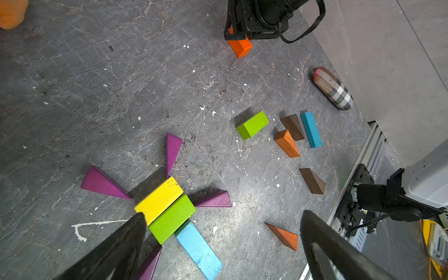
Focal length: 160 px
The Euclidean distance from the gripper fingertips to the half-made pinwheel at (x=167, y=209) is 154 millimeters.
